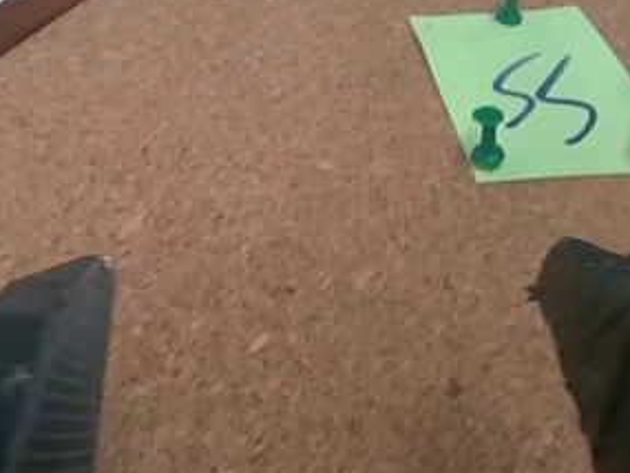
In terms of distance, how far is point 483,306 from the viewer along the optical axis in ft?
0.56

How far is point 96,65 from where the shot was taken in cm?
22.6

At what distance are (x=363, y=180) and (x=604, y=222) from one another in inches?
2.05

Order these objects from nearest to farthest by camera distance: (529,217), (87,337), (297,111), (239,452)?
1. (87,337)
2. (239,452)
3. (529,217)
4. (297,111)

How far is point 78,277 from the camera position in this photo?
0.10m

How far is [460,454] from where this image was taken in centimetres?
14.5

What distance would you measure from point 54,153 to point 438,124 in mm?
91

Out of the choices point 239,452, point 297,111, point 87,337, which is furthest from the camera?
point 297,111

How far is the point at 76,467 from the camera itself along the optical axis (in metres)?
0.08

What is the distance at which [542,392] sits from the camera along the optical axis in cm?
15.5

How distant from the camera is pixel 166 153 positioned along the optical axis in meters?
0.20

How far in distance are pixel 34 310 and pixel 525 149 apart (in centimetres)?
14.8

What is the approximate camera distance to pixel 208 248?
0.18 metres

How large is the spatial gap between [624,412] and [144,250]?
109 millimetres

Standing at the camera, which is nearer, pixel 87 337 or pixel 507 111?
pixel 87 337

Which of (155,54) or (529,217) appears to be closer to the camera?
(529,217)

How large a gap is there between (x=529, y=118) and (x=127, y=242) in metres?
0.10

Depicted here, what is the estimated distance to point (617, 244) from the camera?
0.18m

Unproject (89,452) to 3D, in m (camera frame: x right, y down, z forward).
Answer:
(-0.024, 0.023, 0.093)

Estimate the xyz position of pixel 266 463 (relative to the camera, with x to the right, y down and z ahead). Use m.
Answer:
(-0.008, 0.037, 0.142)

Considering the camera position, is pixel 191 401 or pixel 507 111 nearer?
pixel 191 401

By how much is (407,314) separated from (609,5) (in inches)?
5.66

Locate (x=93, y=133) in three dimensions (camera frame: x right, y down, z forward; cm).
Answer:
(-5.2, -2.4, 20.4)
